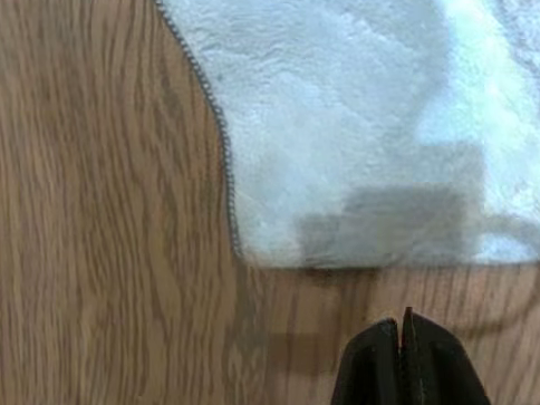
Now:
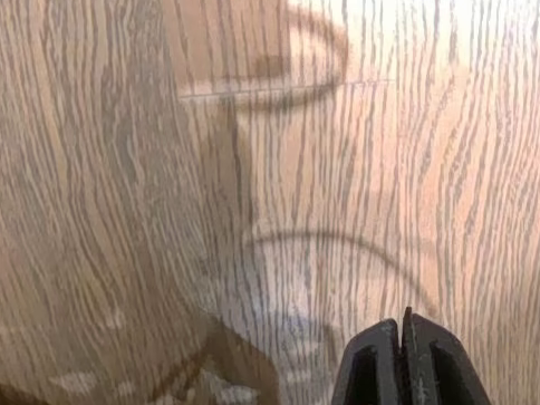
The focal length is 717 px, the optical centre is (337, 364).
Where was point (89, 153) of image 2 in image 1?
out of view
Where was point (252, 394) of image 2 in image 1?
out of view
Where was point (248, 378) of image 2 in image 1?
out of view
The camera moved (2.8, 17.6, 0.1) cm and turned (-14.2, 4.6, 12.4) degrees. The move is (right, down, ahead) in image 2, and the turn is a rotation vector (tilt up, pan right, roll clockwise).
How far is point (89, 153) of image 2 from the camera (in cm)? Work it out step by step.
Same point in image 1: out of view, so can't triangulate
Depth by eye ≈ 42.3 cm
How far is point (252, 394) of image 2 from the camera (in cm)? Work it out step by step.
Same point in image 1: out of view, so can't triangulate
Depth by eye ≈ 54.3 cm
